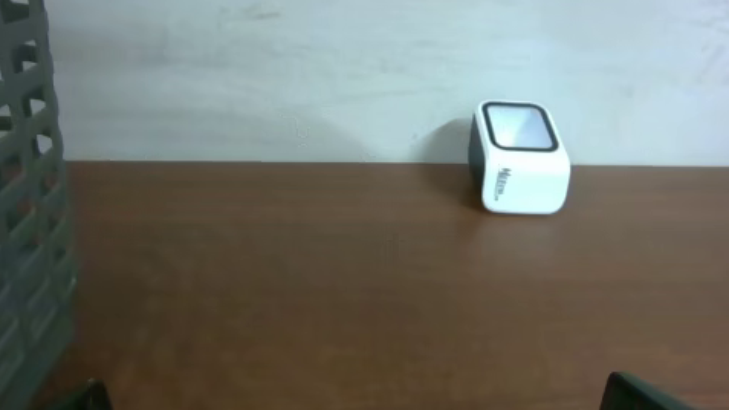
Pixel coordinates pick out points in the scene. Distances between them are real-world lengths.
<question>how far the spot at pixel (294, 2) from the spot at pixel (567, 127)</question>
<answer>37.3 cm</answer>
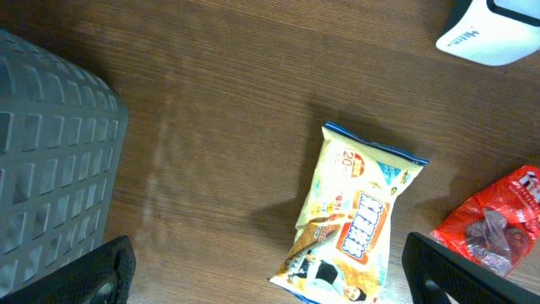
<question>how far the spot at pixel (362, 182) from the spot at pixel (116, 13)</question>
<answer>36.9 cm</answer>
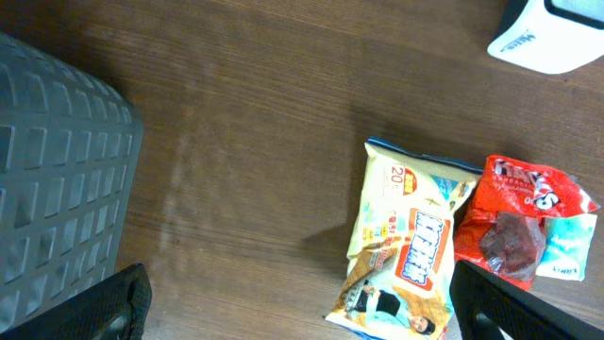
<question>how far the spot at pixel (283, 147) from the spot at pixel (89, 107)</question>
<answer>18.7 cm</answer>
